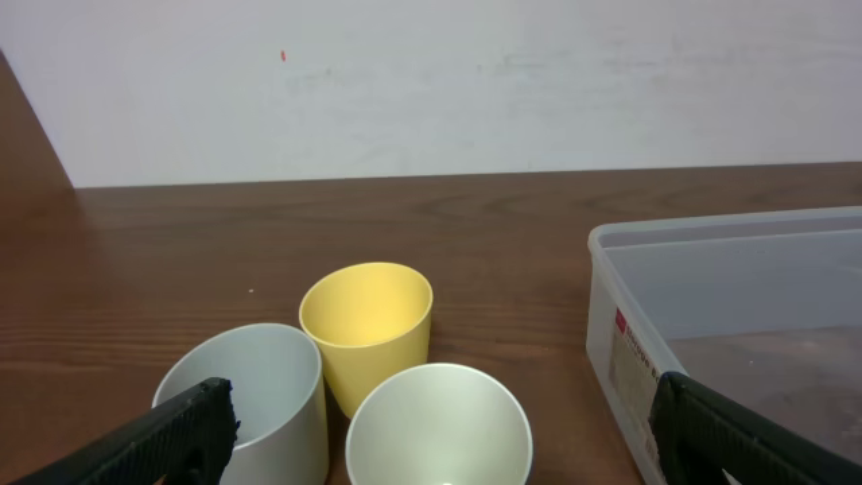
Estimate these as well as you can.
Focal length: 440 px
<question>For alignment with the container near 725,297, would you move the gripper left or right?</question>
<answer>right</answer>
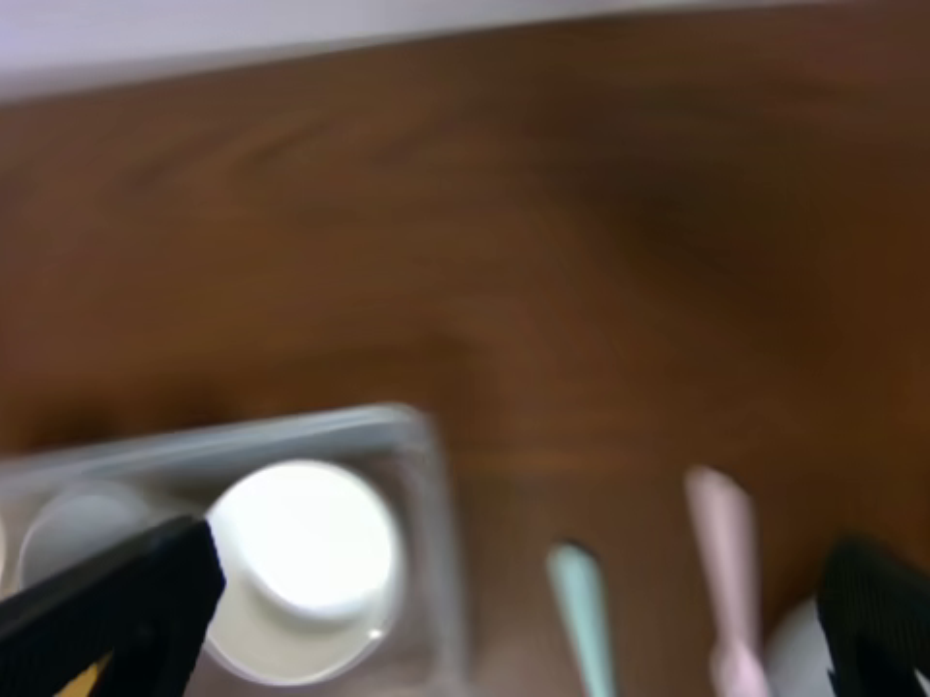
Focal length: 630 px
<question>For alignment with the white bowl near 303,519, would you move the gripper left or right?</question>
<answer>left</answer>
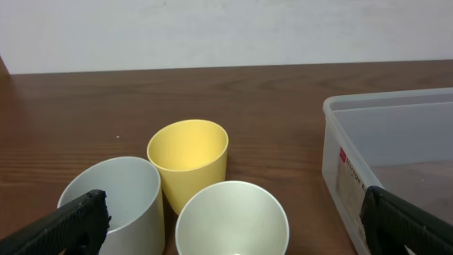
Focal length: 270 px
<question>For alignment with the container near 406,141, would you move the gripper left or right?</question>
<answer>right</answer>
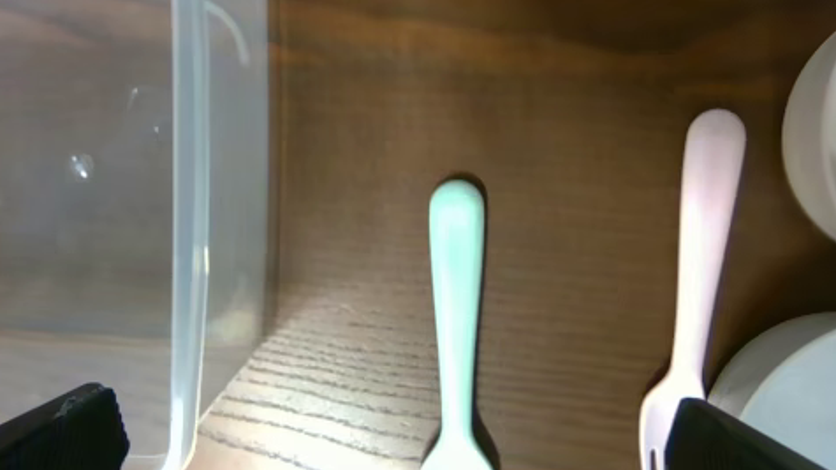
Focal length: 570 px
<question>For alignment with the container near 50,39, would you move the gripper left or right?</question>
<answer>left</answer>
